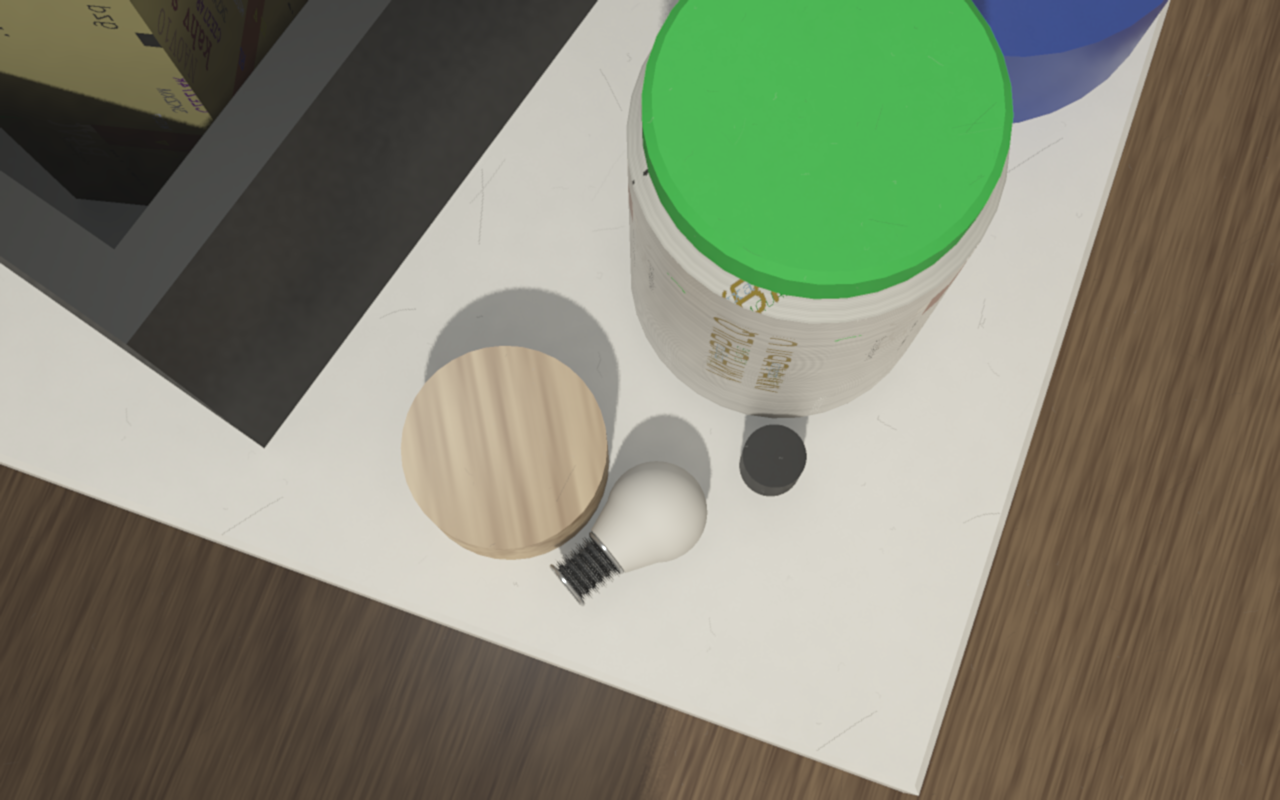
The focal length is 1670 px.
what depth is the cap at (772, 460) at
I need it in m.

0.424 m

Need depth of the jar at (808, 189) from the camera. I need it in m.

0.321 m

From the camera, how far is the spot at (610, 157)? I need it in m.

0.457 m

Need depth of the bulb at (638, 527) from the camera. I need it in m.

0.413 m

